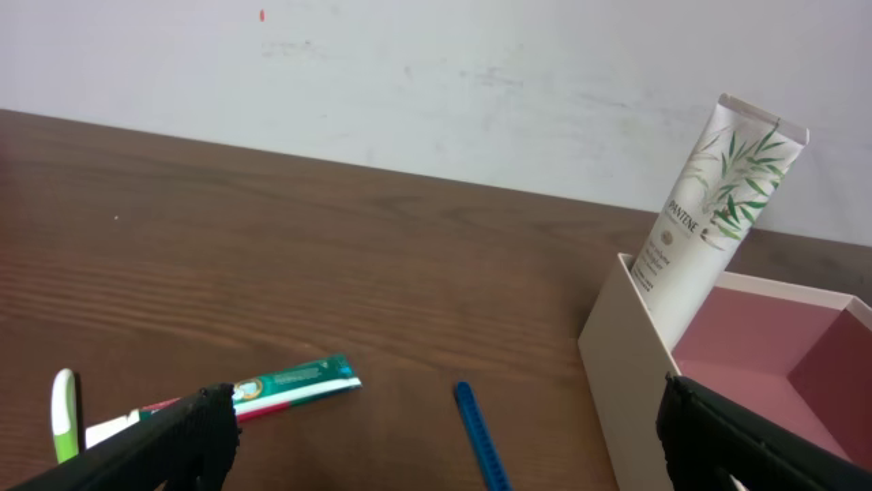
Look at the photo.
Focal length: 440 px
Input: would the tube @ [750, 147] be more than 100 millimeters across
Return a boolean.
Output: False
Input: Tell me the actual length of the tube @ [750, 147]. Measure in mm. Number only.
Output: 127
